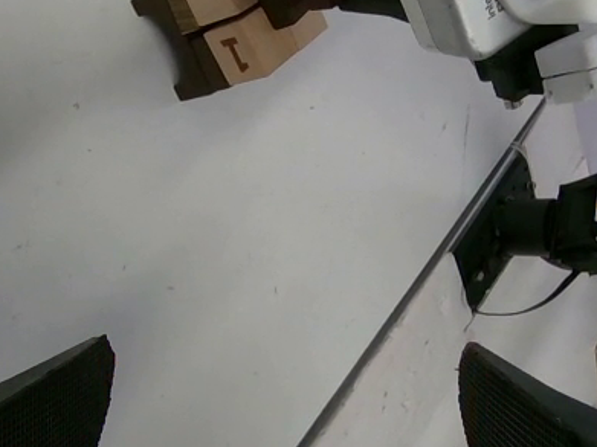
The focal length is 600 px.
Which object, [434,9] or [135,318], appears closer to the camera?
[434,9]

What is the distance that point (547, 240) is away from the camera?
1.986 ft

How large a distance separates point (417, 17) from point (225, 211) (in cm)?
24.6

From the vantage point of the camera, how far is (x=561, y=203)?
59.5cm

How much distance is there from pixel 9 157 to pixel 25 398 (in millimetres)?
213

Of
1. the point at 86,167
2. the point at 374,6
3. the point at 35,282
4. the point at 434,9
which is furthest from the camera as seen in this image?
the point at 86,167

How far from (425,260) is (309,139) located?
19.3cm

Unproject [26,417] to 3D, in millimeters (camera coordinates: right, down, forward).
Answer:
(-48, 34, 103)

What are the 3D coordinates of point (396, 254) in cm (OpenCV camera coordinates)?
(8.7, 2.8, 53.0)

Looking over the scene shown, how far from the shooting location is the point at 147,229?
34.2 cm

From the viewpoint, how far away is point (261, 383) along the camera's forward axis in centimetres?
40.7

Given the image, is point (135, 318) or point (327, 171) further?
point (327, 171)

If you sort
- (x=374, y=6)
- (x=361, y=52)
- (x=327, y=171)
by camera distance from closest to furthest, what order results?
(x=374, y=6)
(x=327, y=171)
(x=361, y=52)

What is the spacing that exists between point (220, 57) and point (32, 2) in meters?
0.092

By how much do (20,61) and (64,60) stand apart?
0.023 meters

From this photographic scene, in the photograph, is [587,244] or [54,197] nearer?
[54,197]

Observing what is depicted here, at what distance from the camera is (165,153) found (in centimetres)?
35.2

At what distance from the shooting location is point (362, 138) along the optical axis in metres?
0.492

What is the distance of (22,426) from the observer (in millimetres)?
101

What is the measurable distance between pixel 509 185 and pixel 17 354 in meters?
0.548

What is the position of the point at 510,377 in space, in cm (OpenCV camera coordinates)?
(4.1, 3.0, 11.2)

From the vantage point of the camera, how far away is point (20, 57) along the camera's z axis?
0.958 ft

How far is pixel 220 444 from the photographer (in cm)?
37.9
